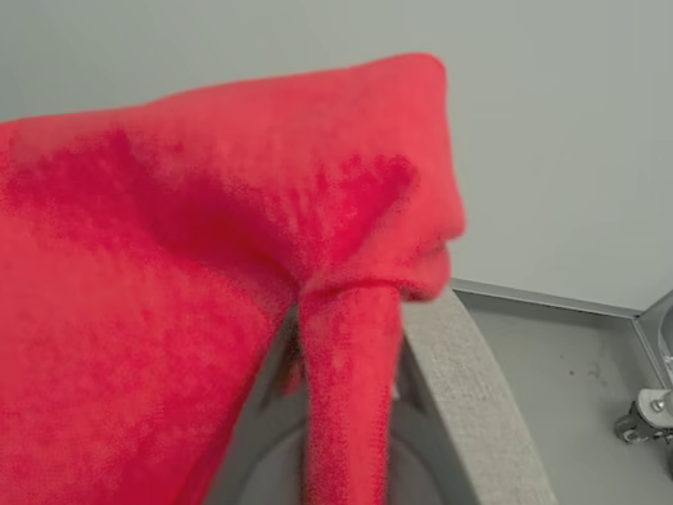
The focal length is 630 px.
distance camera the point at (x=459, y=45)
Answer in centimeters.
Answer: 49.0
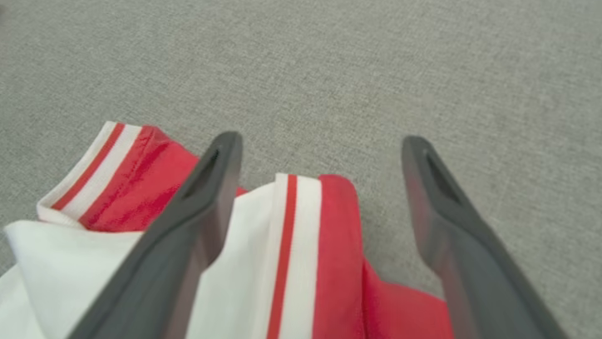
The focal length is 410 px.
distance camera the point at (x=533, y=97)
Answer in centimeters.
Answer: 19.0
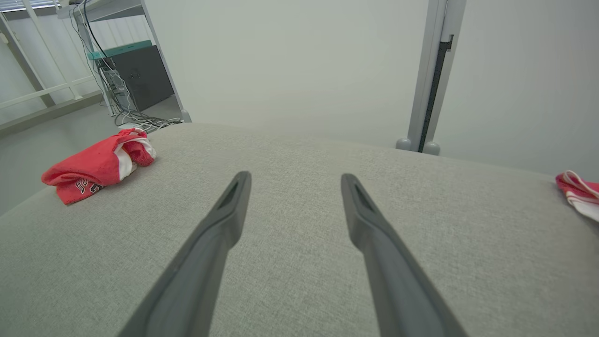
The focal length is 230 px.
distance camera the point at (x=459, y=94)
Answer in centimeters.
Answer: 51.8
